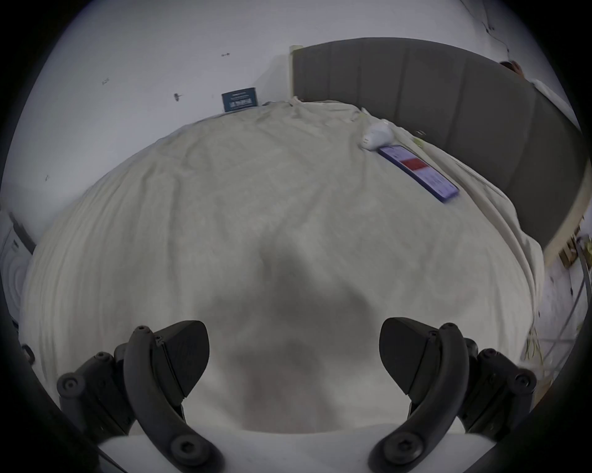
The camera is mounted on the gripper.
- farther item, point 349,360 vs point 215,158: point 215,158
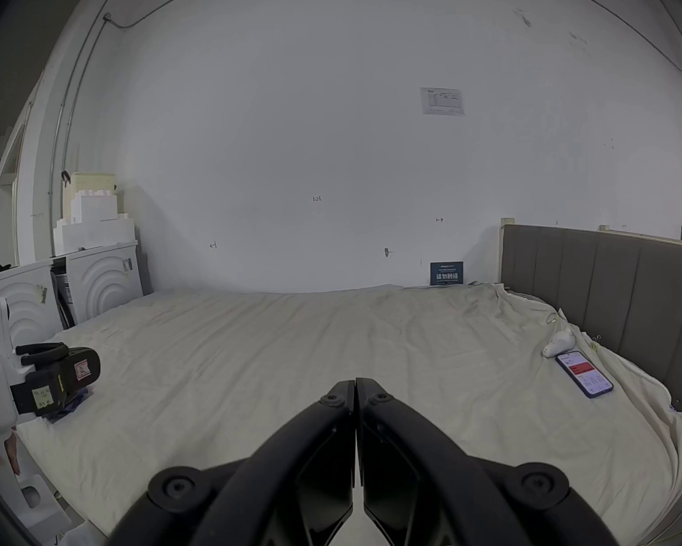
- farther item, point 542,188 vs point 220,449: point 542,188
